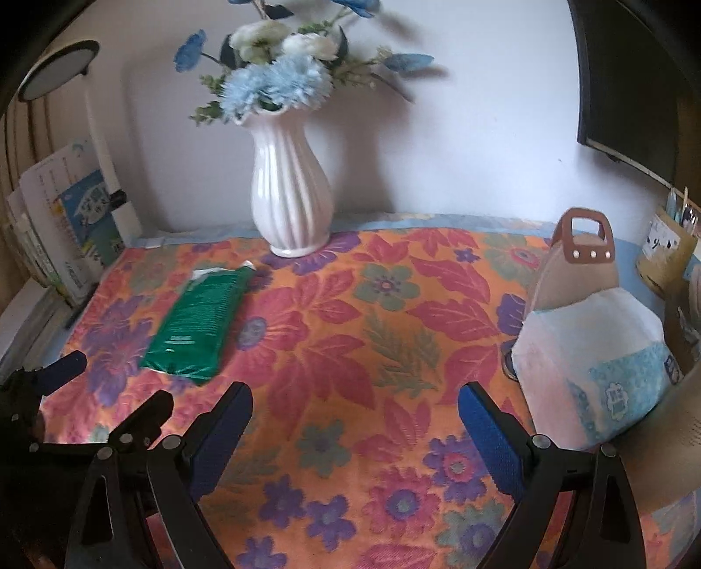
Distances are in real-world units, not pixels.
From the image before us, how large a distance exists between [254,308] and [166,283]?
6.66 inches

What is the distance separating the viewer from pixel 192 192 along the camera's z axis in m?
0.387

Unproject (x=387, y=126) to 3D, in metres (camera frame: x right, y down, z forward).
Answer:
(0.045, -0.248, 0.302)

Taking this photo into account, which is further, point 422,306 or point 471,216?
point 471,216

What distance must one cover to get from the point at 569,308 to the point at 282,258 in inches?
11.30

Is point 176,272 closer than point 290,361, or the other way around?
point 290,361

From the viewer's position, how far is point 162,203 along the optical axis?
1.315 feet

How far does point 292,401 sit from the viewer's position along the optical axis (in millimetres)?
175

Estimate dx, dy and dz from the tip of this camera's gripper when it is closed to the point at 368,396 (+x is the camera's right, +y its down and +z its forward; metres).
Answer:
(0.009, 0.021, 0.046)

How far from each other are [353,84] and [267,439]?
0.346 metres

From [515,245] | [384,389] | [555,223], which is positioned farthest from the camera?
[555,223]

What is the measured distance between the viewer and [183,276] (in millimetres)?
304

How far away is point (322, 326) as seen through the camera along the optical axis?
0.223 metres

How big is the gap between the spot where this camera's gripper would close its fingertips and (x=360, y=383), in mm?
56

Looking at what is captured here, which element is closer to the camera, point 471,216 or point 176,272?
point 176,272

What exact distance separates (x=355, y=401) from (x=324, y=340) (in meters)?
0.059

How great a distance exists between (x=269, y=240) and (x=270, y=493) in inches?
10.12

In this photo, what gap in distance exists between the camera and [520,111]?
0.804 ft

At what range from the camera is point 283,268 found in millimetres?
289

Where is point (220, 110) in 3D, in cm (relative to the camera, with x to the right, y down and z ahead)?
(-14.3, -21.4, 20.3)

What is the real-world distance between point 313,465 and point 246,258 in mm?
259

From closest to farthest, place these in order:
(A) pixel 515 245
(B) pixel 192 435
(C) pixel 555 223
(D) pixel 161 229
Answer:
1. (B) pixel 192 435
2. (A) pixel 515 245
3. (C) pixel 555 223
4. (D) pixel 161 229

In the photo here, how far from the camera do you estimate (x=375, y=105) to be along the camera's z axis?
283 millimetres

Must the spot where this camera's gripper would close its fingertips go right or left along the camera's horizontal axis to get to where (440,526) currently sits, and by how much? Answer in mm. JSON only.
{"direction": "right", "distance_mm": 46}

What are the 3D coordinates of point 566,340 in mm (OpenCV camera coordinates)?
(122, 17, 120)

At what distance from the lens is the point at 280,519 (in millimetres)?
116

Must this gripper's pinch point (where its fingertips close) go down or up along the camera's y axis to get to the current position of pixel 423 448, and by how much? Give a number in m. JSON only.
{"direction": "down", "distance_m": 0.047}
